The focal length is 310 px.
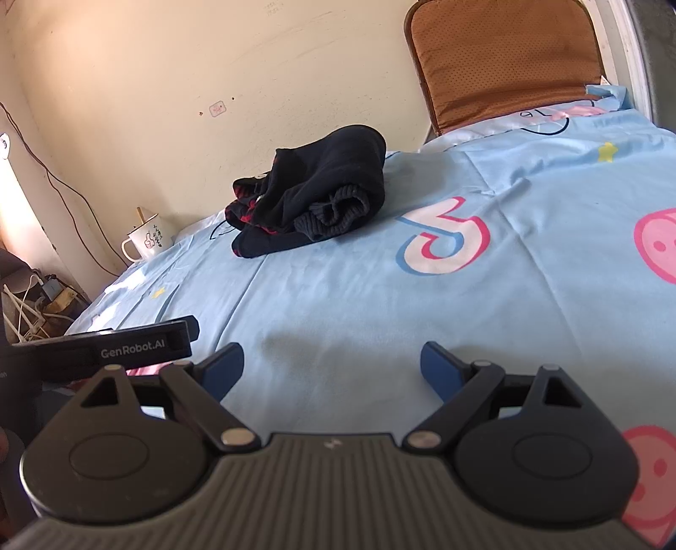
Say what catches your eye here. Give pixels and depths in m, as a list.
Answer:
- power strip [62,302]: 0.610 m

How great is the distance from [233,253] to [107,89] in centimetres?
56.1

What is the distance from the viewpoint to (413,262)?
22.3cm

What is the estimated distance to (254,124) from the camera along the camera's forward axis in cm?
53.2

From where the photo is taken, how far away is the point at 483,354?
0.14 metres

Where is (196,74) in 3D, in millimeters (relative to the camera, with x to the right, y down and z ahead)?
(-254, -379, 480)

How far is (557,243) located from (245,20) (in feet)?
1.88

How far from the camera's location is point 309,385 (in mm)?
171

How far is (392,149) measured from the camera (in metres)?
0.52

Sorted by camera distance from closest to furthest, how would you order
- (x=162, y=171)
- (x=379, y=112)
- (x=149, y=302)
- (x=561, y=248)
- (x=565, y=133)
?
(x=561, y=248)
(x=565, y=133)
(x=149, y=302)
(x=379, y=112)
(x=162, y=171)

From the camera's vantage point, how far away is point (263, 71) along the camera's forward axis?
0.47 meters

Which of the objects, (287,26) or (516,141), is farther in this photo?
(287,26)

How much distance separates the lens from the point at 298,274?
0.924 feet

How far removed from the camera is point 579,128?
0.897 ft

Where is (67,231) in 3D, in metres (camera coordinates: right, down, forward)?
(-0.742, -0.116, 0.663)

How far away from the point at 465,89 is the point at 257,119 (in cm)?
36.9

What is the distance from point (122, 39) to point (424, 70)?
0.63 m

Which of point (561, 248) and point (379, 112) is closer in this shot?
point (561, 248)
